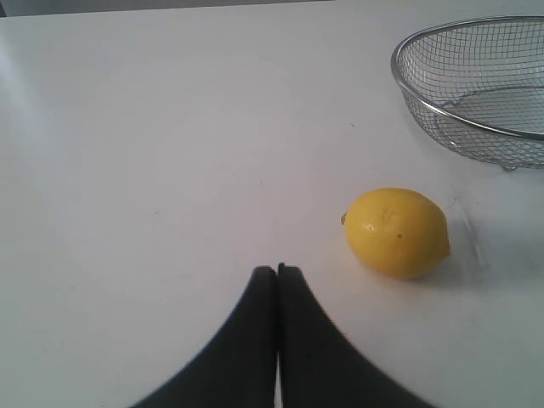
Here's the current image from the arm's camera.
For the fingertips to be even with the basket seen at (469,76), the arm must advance 351 millimetres.
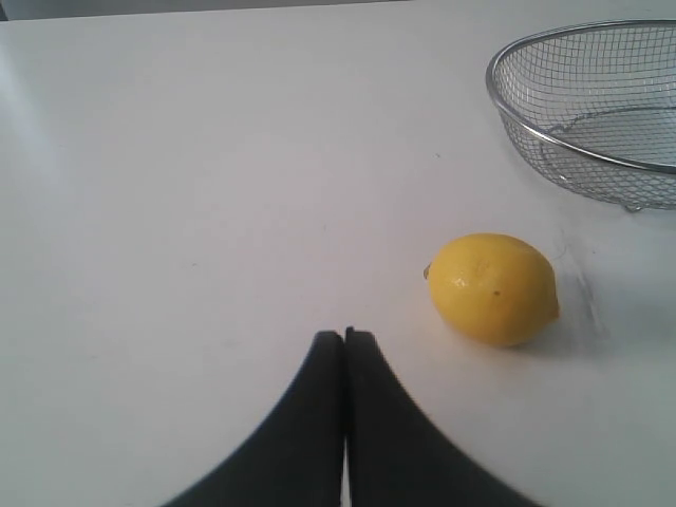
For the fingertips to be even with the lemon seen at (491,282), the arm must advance 113 millimetres.
